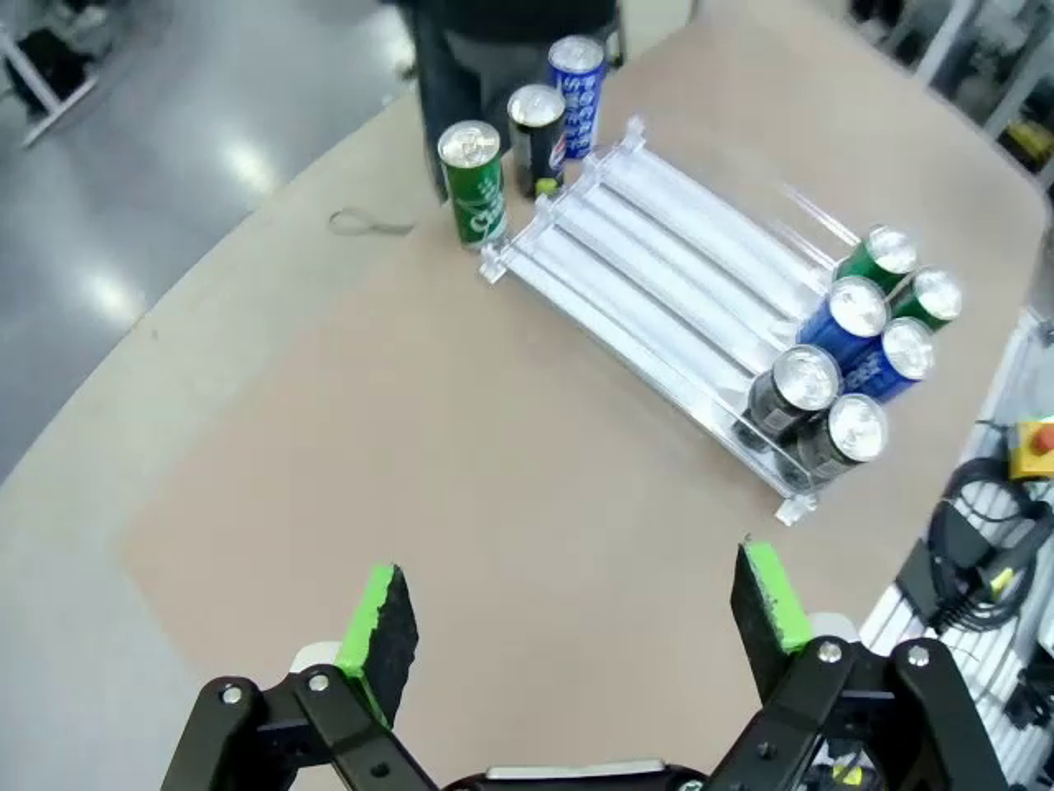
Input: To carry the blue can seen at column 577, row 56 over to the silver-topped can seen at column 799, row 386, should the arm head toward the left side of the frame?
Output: no
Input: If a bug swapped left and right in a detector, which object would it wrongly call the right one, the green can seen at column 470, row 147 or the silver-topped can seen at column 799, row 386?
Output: the green can
